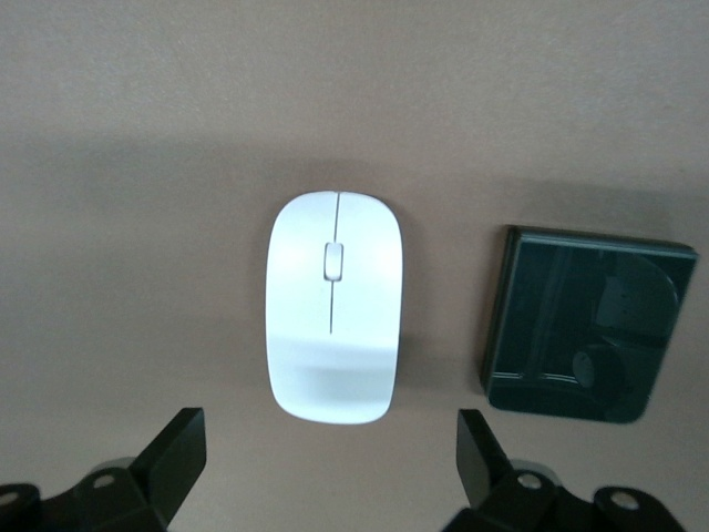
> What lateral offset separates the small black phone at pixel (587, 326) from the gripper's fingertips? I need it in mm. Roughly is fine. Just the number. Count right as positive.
106
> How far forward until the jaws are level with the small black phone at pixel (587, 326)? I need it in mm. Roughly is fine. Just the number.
18
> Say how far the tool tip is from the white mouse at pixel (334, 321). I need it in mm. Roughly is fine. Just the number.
43
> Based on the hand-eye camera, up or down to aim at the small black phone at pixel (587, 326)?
up
